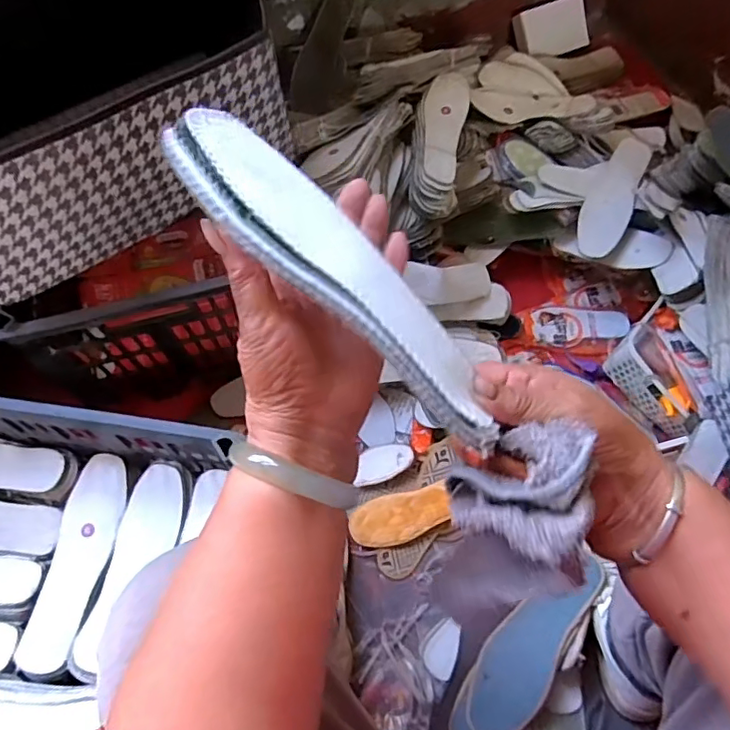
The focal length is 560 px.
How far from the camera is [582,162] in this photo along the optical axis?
948 millimetres

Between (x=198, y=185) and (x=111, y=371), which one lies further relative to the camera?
(x=111, y=371)

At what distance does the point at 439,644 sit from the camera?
73.3cm

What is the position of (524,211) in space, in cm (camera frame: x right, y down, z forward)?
(25.5, -24.5, 89.9)

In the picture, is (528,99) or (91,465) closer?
(91,465)

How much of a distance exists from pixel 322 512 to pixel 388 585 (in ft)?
1.746

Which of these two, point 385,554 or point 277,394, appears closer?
point 277,394

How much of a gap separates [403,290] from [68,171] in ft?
1.463

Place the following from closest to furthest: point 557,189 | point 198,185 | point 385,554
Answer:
point 198,185
point 385,554
point 557,189

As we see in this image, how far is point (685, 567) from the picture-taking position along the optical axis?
11.12 inches

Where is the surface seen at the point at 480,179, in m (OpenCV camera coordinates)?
(0.188, -0.303, 0.918)

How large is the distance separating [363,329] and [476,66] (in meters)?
0.899

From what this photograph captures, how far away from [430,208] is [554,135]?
283 mm

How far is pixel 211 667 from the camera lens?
0.841ft

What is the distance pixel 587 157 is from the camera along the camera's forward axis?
95.0 cm

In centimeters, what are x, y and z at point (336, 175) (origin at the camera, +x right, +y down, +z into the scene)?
(-4.0, -26.9, 79.9)

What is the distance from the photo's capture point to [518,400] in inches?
11.45

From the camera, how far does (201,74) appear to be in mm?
576

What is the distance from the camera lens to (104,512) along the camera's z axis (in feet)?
2.191

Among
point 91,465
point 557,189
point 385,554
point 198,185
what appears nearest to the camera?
point 198,185

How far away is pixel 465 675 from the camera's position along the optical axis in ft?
2.325

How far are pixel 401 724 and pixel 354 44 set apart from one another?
3.496 feet
